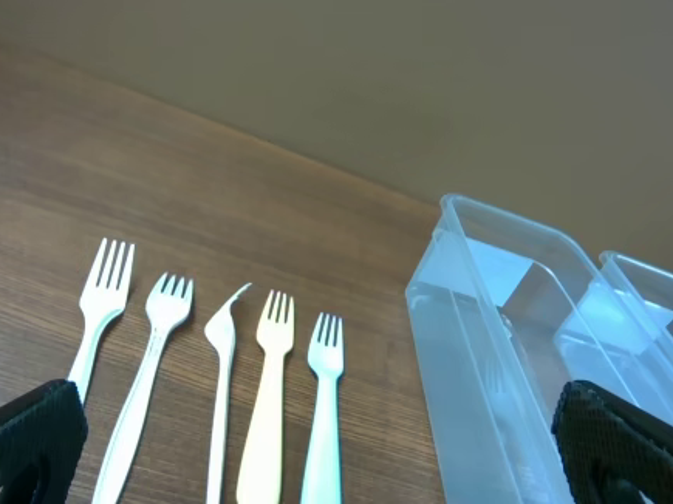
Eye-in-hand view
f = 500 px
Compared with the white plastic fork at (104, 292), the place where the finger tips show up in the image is lower.
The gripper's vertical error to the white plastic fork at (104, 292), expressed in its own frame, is 108 mm down.
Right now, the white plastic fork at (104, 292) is 268 mm from the gripper tips.
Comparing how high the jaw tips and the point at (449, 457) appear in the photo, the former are higher.
